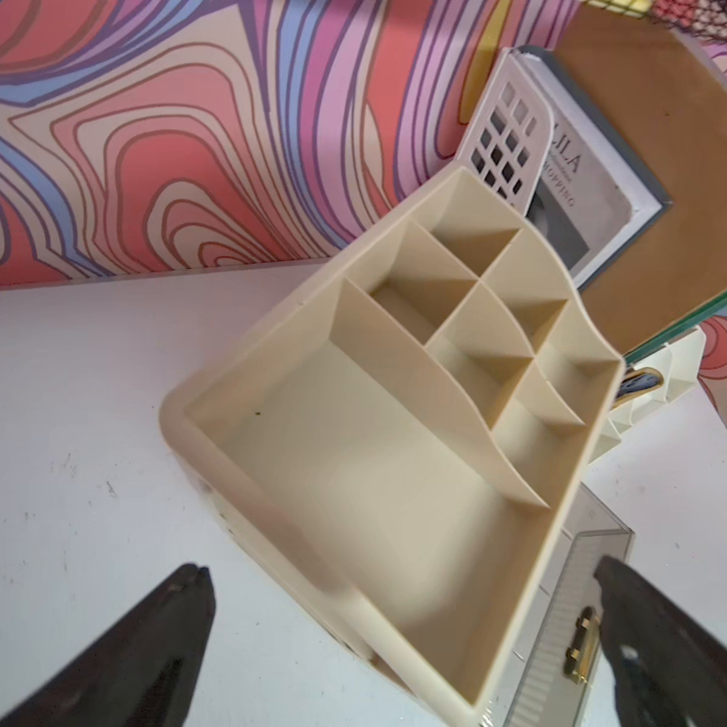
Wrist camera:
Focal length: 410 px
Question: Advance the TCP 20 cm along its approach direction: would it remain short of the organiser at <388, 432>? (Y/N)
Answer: N

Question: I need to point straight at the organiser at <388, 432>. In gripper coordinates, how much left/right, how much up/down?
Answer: left by 0.6 cm; down by 3.9 cm

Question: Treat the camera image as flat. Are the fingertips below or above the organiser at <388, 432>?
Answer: below

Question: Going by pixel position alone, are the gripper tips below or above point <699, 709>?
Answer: above

